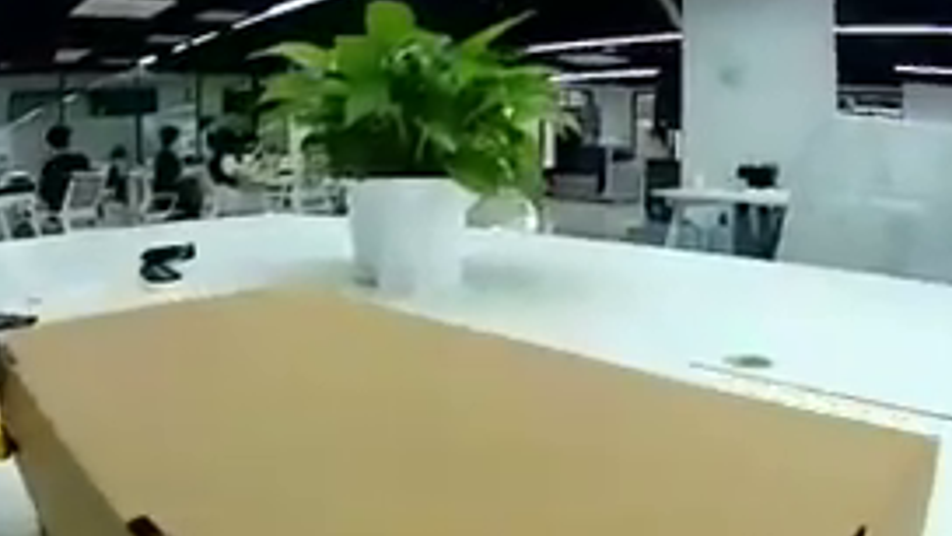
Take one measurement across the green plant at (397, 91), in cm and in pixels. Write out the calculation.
Physical size ≈ 35.3 cm
Opposite edges: (278, 76), (559, 113)
Size in pixels = √((559 - 278)² + (113 - 76)²) = 283 px
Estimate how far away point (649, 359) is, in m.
0.578
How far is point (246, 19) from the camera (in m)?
5.254
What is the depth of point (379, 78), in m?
0.801
